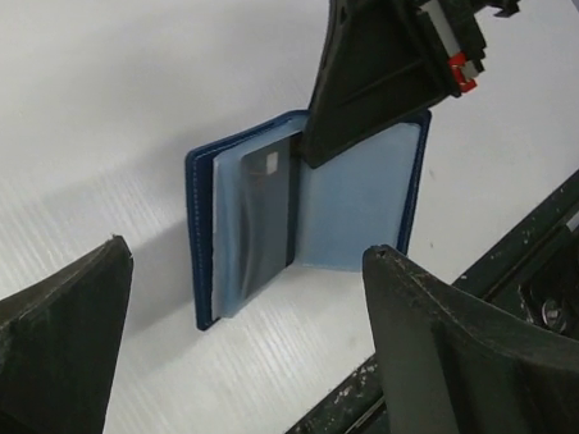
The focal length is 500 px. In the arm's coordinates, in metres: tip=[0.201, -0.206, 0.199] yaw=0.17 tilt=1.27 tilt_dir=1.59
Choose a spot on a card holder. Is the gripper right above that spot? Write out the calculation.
Card holder: pixel (267, 213)
Going straight down, the gripper lands at: (132, 319)
Gap right in the image ~ 0.050 m
Gap up in the image ~ 0.048 m
Image right, in the arm's axes = (cos(yaw), sin(yaw)) = (cos(0.17), sin(0.17)) = (0.986, 0.169)
Image up, in the arm's axes = (-sin(yaw), cos(yaw)) = (-0.169, 0.986)
Move = gap right * image right + gap up * image up = 0.050 * (0.986, 0.169) + 0.048 * (-0.169, 0.986) = (0.041, 0.056) m
Target = tip + move = (0.201, -0.206) + (0.041, 0.056) = (0.242, -0.150) m
Length of the move = sqrt(0.041**2 + 0.056**2) = 0.069 m
Lined up (within 0.02 m)? 0.069 >= 0.02, so no
